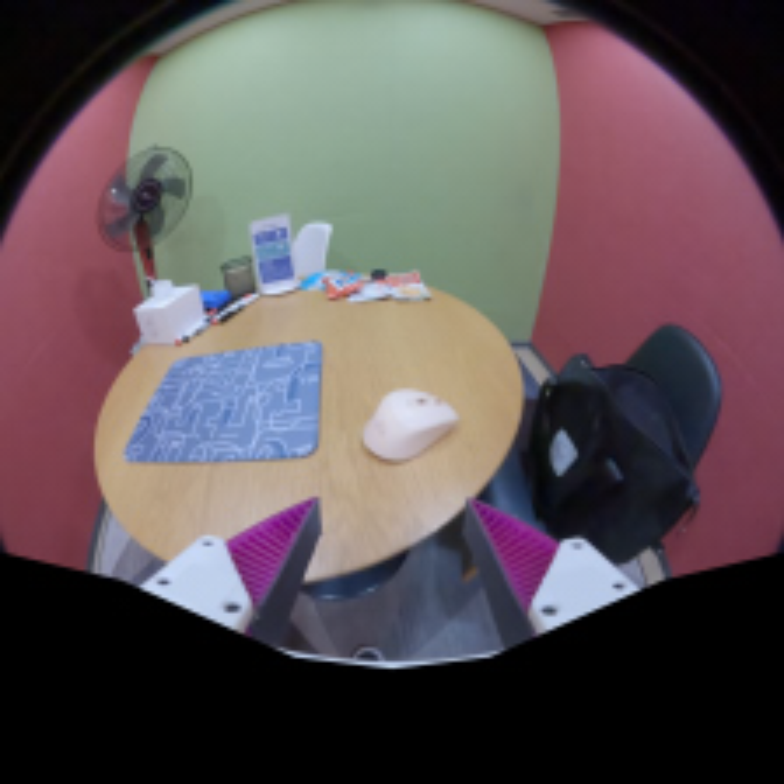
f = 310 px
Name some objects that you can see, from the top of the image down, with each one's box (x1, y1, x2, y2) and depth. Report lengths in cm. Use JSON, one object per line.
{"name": "colorful snack packet", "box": [301, 270, 346, 290], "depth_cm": 75.6}
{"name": "colorful snack packet", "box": [326, 273, 364, 301], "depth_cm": 67.4}
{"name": "white tissue box", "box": [133, 280, 203, 343], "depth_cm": 49.4}
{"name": "colorful snack packet", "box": [392, 284, 430, 301], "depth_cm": 68.1}
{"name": "colorful snack packet", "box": [346, 284, 392, 301], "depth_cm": 67.9}
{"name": "blue patterned mouse pad", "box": [126, 343, 322, 462], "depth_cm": 40.0}
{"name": "black backpack", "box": [525, 354, 700, 564], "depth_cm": 38.3}
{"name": "white computer mouse", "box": [364, 388, 458, 462], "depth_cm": 31.6}

